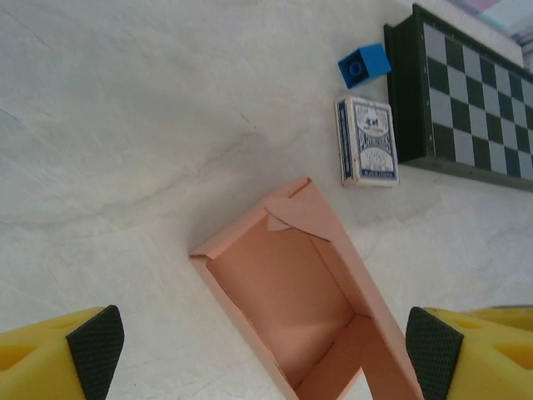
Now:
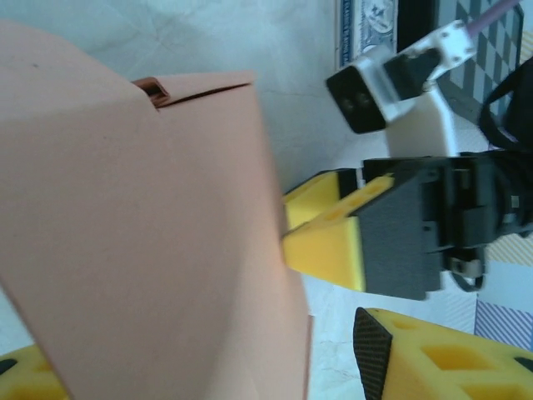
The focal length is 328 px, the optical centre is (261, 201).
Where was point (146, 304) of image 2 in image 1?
moved
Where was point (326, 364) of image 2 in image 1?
out of view
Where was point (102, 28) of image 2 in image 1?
[166, 177]
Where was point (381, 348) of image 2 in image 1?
on the gripper
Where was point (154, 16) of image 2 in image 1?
[198, 163]
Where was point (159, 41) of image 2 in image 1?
[201, 177]
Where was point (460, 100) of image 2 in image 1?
[481, 173]
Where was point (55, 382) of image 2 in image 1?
on the gripper
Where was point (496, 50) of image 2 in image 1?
[516, 123]
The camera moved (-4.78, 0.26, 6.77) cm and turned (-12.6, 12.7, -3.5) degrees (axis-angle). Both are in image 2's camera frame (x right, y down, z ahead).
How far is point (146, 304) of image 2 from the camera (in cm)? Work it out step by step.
Match in image 1: it moved, so can't triangulate
Depth ≈ 6.5 cm
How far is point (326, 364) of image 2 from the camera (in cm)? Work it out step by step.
Match in image 1: out of view, so can't triangulate
Depth ≈ 28.3 cm
